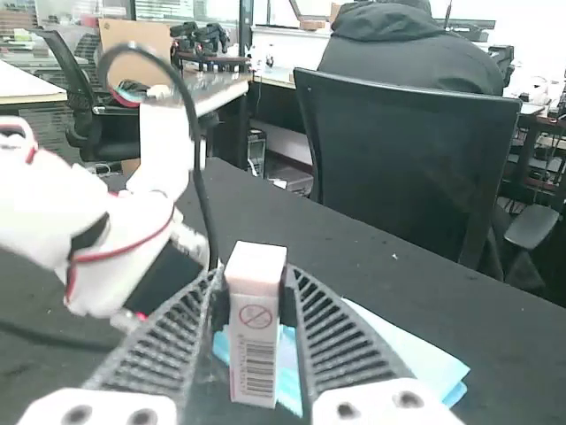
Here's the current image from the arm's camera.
The Euclidean distance from the eraser at pixel (255, 336) to the black chair at pixel (407, 169) measures 628 millimetres.
The Euclidean distance from the surface at (496, 119) to the surface at (317, 356) measures 613 millimetres.
The Euclidean distance from the surface at (429, 66) to the surface at (72, 27) measures 2059 millimetres.
The Euclidean distance from the surface at (494, 161) to the surface at (542, 113) measures 637 millimetres.
Of the black chair at pixel (407, 169) and the surface at (72, 27), the camera is closer to the black chair at pixel (407, 169).
From where the picture was taken, the eraser at pixel (255, 336) is about 133 millimetres away.
The range from the camera to the surface at (496, 119) is 597 millimetres.
The camera is separated from the surface at (542, 113) by 1111 millimetres.
